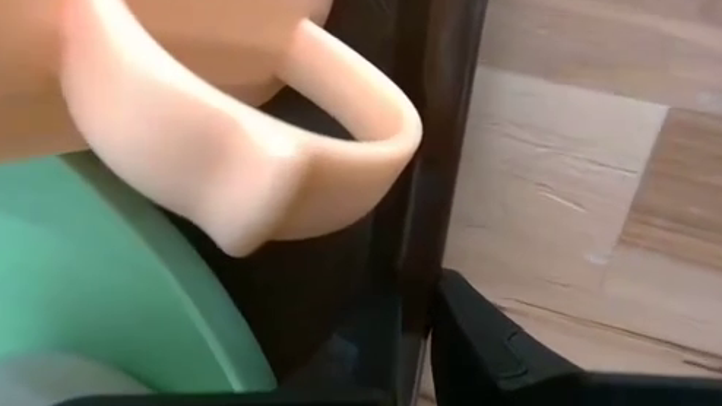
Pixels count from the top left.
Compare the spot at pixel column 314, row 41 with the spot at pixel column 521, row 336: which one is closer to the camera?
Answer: The spot at pixel column 521, row 336.
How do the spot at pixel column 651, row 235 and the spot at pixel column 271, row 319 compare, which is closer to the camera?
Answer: The spot at pixel column 651, row 235.
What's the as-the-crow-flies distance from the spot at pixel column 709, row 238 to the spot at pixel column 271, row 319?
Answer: 0.108m.
